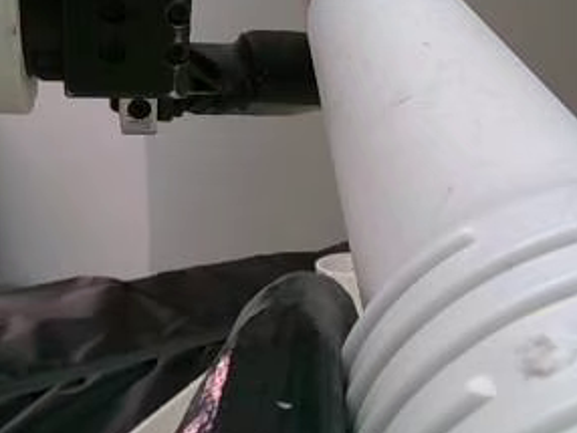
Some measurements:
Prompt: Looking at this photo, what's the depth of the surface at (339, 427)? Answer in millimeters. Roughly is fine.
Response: 67

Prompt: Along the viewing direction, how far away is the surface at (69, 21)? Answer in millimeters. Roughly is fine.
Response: 165

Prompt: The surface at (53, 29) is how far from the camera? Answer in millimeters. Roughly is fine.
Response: 168

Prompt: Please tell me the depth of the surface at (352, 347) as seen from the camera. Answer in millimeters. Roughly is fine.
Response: 72

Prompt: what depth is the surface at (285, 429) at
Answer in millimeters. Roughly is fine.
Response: 64

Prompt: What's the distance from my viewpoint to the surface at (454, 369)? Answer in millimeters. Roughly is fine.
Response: 65

